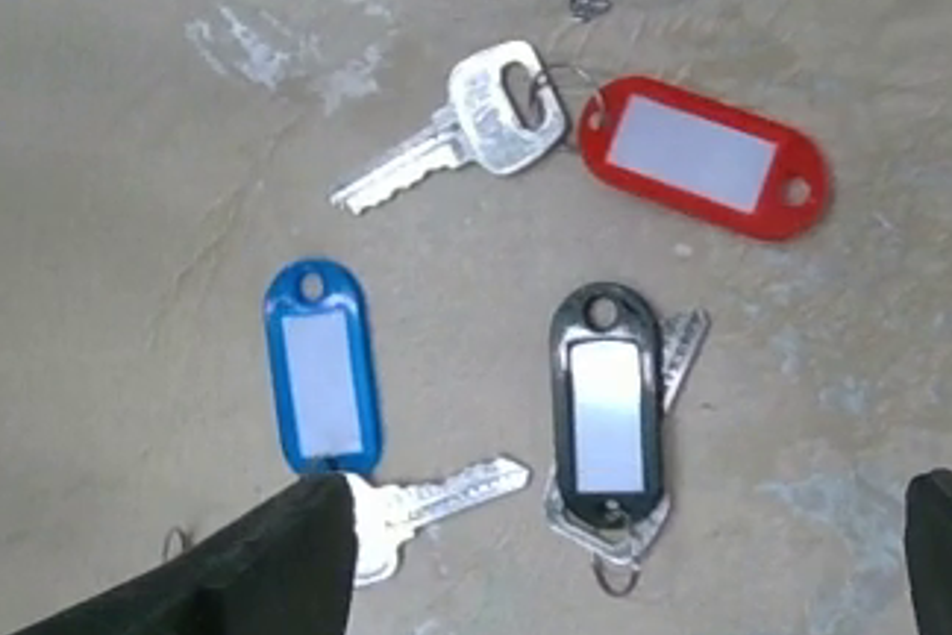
**Question:** If you numbered the red-tagged key at [659, 142] and the blue-tagged key at [312, 304] from right to left, which would get number 1: the red-tagged key at [659, 142] or the blue-tagged key at [312, 304]?
**Answer:** the red-tagged key

**Question:** If you packed items into a bag while scanning the picture left to right, would the blue-tagged key at [312, 304] go in after the red-tagged key at [659, 142]?
**Answer:** no

**Question:** Scanning the photo from top to bottom, do you reach the red-tagged key at [659, 142] after the blue-tagged key at [312, 304]?
**Answer:** no

